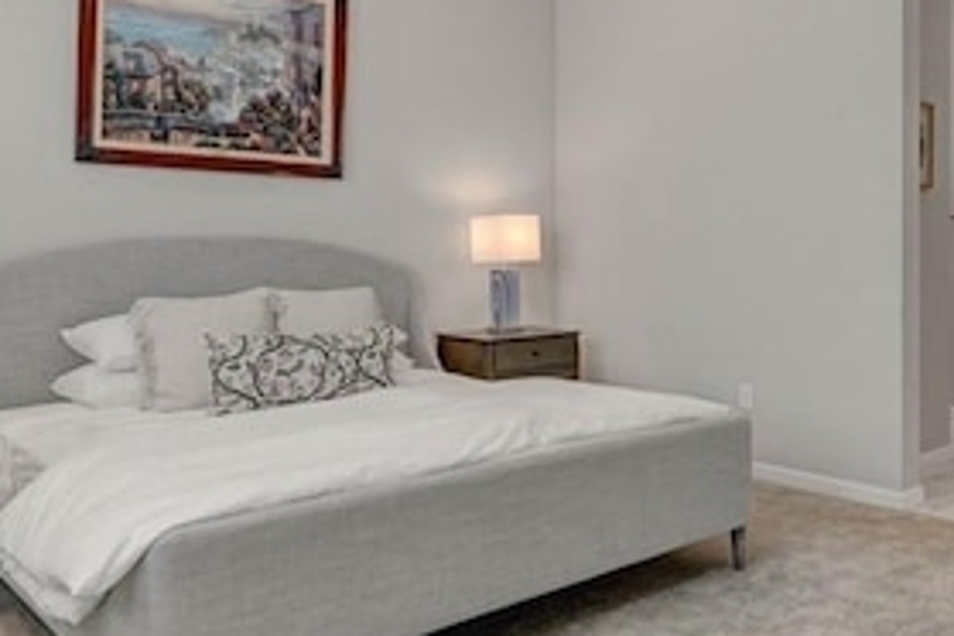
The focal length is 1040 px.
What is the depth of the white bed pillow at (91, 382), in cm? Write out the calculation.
Endpoints: (53, 381), (142, 396)
True span ≈ 32.0 cm
Span in the image = √((142 - 53)² + (396 - 381)²) = 90 px
Depth = focal length · true span / span in the image = 1040 · 32.0 / 90 = 369.8 cm
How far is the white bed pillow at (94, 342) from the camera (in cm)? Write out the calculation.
Endpoints: (60, 336), (137, 336)
True span ≈ 28.1 cm
Span in the image = 137 - 60 = 77 px
Depth = focal length · true span / span in the image = 1040 · 28.1 / 77 = 379.5 cm
